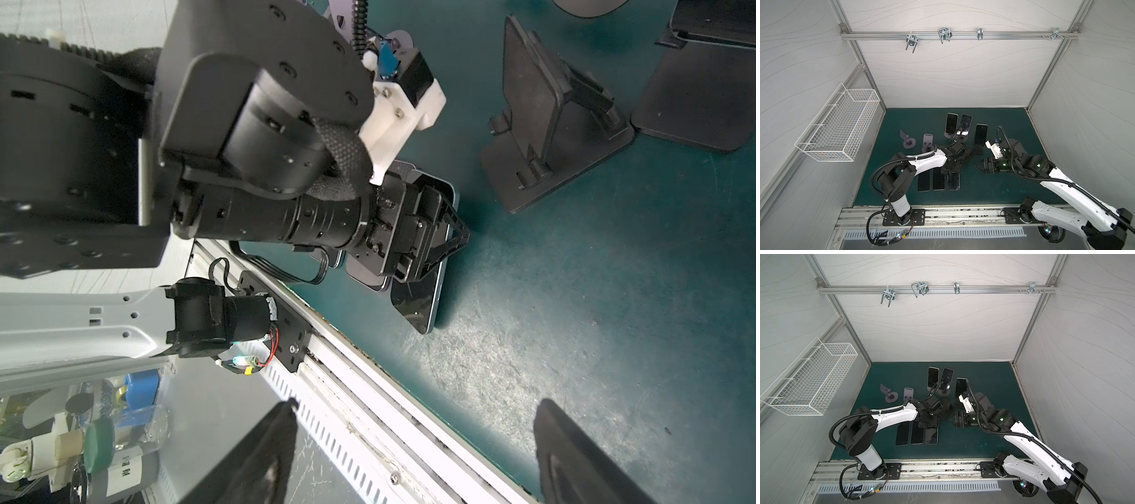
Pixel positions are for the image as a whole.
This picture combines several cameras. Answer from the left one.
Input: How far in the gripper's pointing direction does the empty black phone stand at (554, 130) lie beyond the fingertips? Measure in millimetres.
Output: Approx. 133 mm
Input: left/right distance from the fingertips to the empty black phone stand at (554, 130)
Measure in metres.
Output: Right: 0.087 m
